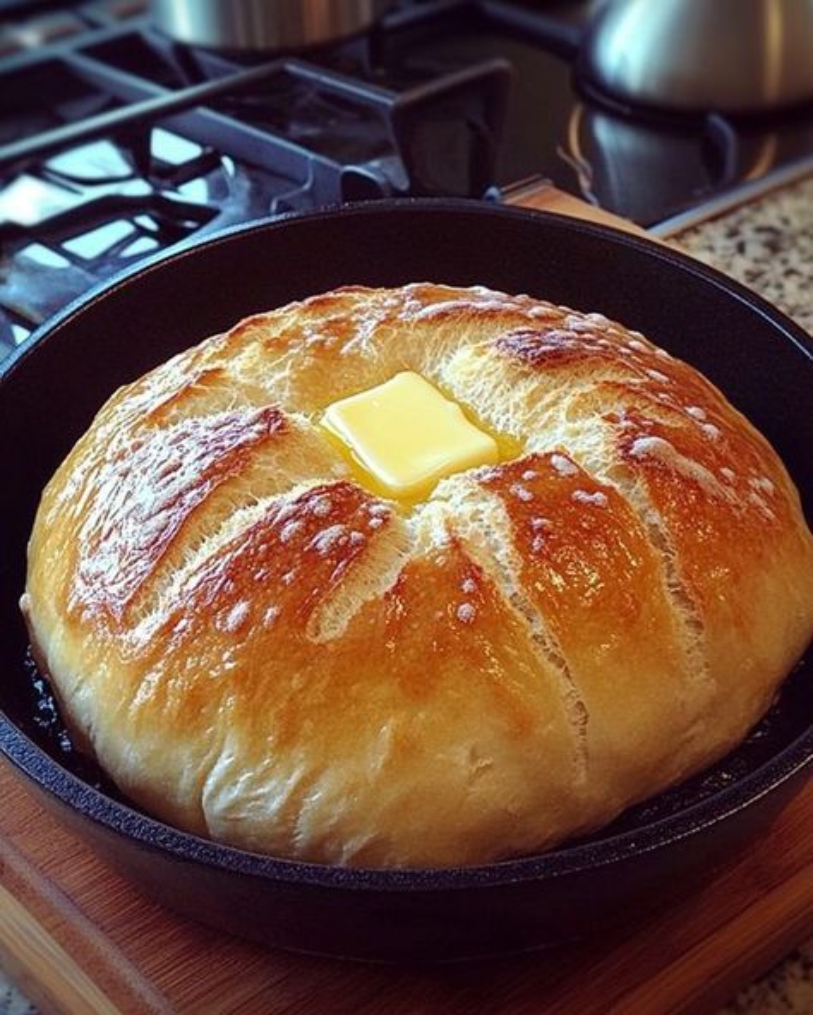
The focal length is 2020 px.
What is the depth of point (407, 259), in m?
0.664
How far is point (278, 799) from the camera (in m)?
0.478
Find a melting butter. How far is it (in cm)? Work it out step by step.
Location: (407, 436)
Endpoints: (321, 420), (501, 455)
Size in pixels = √((501 - 321)² + (455 - 420)²) = 183 px
Real size ≈ 4.8 cm
Distance = focal length · real size / size in pixels = 2020 · 4.8 / 183 = 53.0 cm
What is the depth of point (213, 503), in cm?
51.4
